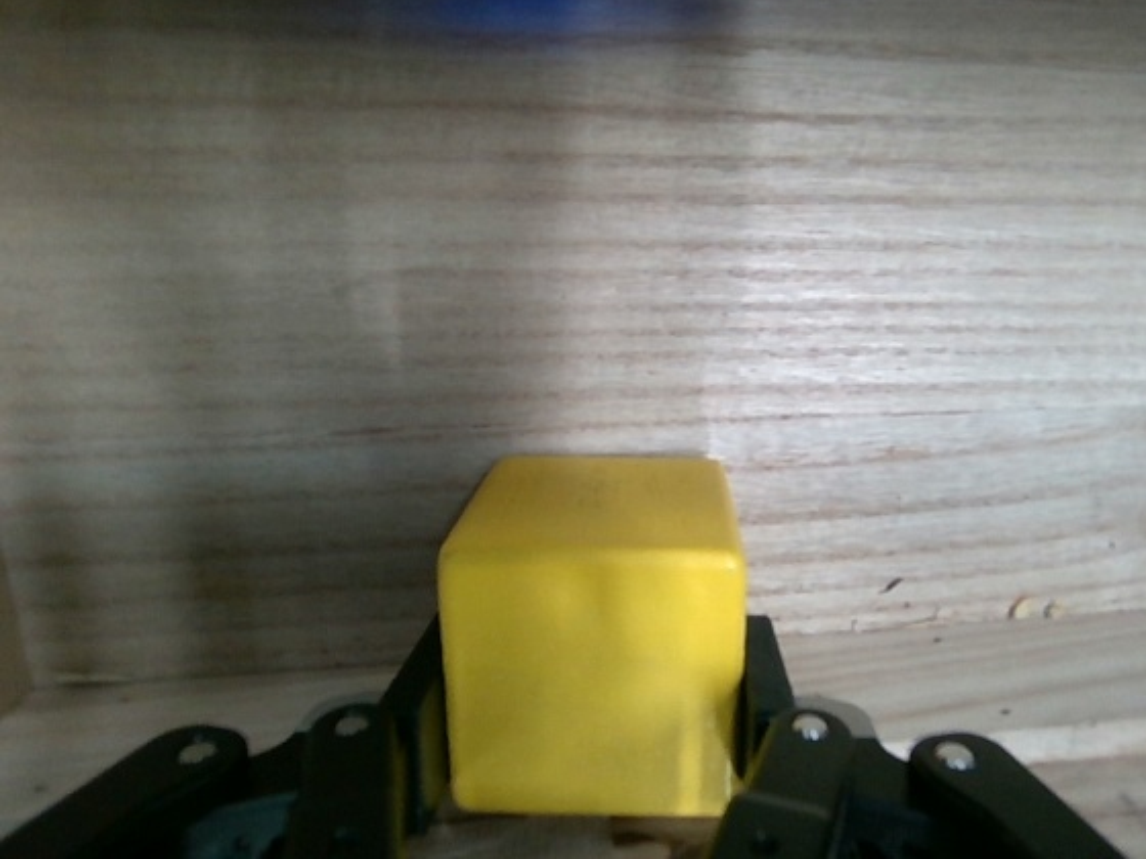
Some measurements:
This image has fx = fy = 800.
Q: From this vantage point, how far off is the yellow block, in inches?
A: Approximately 4.9 in.
Q: How wide should I open the fingers to get around the yellow block, in inches?
A: Roughly 1.9 in.
